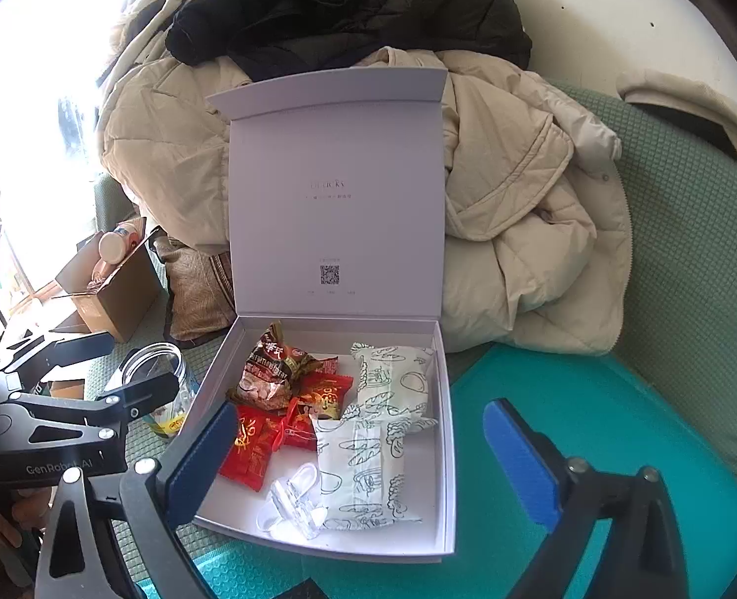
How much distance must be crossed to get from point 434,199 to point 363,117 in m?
0.11

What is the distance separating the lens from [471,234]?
295mm

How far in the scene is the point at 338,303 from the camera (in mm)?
308

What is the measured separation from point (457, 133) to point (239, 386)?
1.187 feet

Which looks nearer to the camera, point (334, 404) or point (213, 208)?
point (334, 404)

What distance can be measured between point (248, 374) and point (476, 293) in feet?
0.78

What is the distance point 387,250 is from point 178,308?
0.31m

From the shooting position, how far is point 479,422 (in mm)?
267

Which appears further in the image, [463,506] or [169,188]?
[169,188]

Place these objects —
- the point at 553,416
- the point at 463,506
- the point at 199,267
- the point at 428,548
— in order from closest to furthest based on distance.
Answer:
the point at 428,548
the point at 463,506
the point at 553,416
the point at 199,267

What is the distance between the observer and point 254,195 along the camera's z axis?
0.29 meters

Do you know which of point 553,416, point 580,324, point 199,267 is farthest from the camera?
point 199,267

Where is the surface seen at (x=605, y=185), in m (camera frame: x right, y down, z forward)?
(0.300, -0.147, 0.276)

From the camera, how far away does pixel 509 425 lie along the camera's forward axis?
0.284 ft

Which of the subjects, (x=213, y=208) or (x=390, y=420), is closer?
(x=390, y=420)

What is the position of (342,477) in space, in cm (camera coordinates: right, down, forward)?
(-1.8, 12.6, 18.8)

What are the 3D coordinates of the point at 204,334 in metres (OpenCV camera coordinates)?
(-0.222, 0.046, 0.366)

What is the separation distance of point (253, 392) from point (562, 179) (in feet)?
1.34

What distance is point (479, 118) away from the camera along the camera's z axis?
301 mm

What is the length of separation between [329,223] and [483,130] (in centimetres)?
21.6

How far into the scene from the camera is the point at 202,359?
1.128 ft

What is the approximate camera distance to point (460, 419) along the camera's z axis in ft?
0.89

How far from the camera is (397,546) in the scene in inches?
7.01
